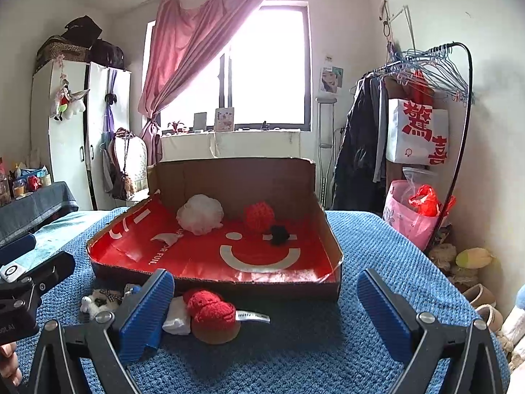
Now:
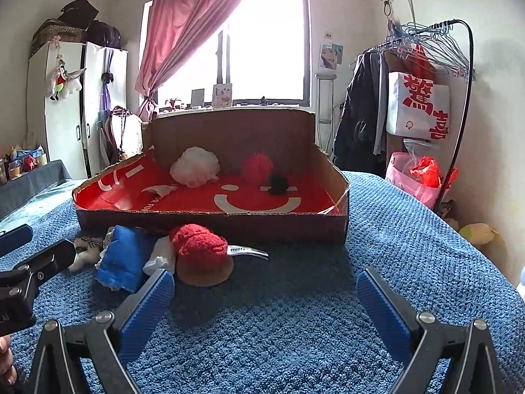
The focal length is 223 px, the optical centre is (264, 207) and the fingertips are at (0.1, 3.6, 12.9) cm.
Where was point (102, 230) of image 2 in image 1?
[118, 284]
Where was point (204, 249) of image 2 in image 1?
[216, 318]
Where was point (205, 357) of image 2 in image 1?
out of view
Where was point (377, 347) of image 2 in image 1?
out of view
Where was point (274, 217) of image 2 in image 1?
[276, 286]
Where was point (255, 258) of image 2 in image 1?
[259, 323]
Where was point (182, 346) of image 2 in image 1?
out of view
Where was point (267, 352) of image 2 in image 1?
out of view
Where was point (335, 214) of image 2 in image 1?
[329, 281]
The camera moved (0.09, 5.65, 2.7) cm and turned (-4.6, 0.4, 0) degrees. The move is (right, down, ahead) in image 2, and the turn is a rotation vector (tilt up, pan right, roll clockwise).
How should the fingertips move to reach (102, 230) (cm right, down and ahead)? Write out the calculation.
Match in image 1: (118, 284)
Lens distortion: too large to triangulate
Depth by eye ≈ 23.7 cm
Right of the camera ≈ -21.5 cm
Down from the camera ≈ 3.2 cm
Offset = (right, down, depth) − fingertips = (-21.5, 3.2, 23.7) − (0.1, 3.6, 12.9) = (-21.6, -0.4, 10.8) cm
Between the fingers? no
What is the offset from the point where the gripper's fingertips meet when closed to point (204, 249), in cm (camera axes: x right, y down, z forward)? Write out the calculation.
Match in image 1: (216, 318)
Lens distortion: too large to triangulate
Depth by eye ≈ 17.0 cm
Right of the camera ≈ -4.8 cm
Down from the camera ≈ 3.4 cm
Offset = (right, down, depth) − fingertips = (-4.8, 3.4, 17.0) − (0.1, 3.6, 12.9) = (-4.9, -0.2, 4.1) cm
Between the fingers? no
